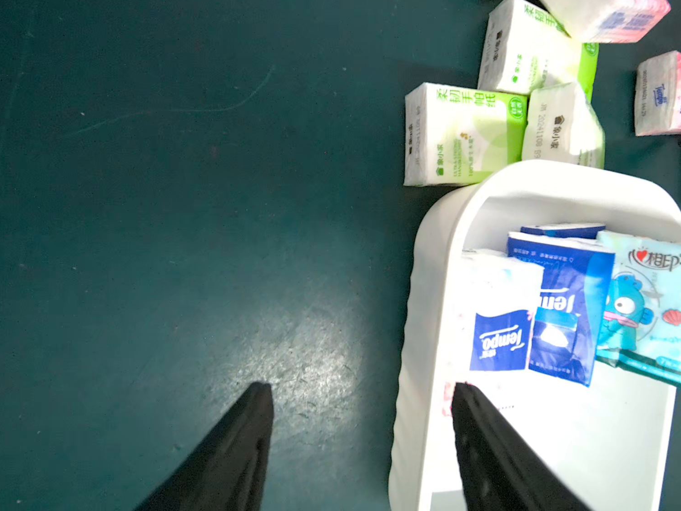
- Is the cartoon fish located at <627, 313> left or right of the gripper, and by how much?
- right 5.6 in
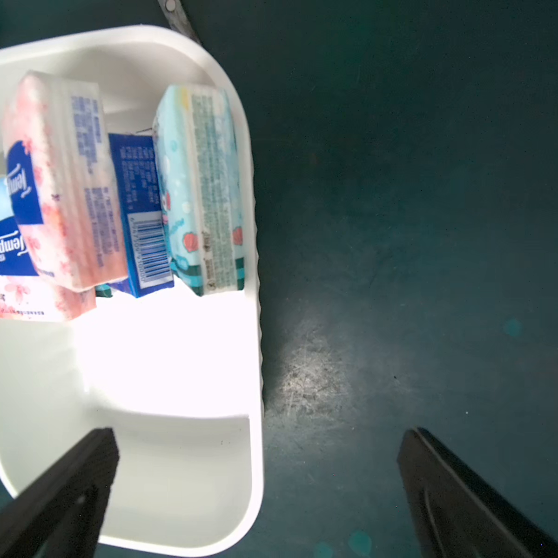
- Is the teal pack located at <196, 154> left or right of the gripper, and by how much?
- left 1.0 in
